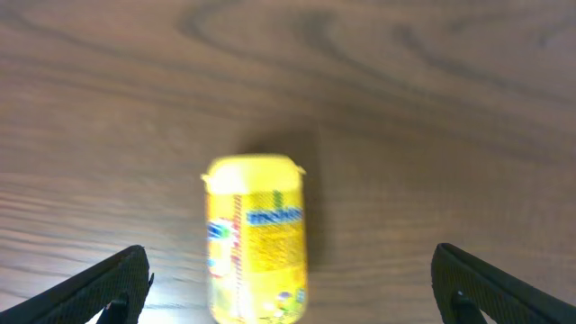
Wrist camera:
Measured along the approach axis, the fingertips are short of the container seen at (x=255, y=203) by 5.9 centimetres.
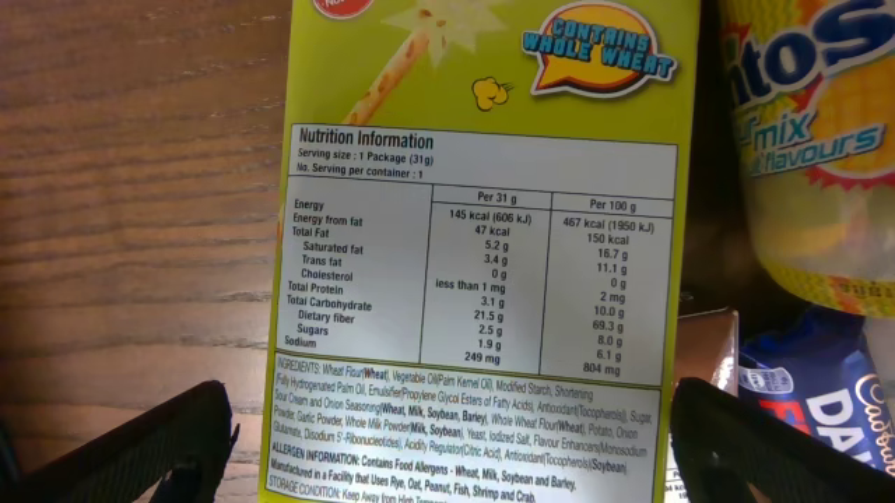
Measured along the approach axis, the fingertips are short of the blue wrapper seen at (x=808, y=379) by 1.9 centimetres.
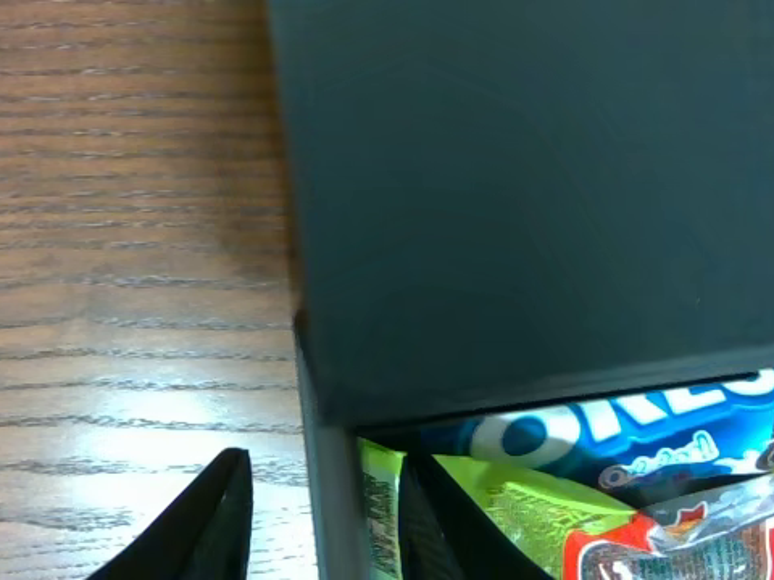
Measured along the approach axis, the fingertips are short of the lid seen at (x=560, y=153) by 3.0 centimetres.
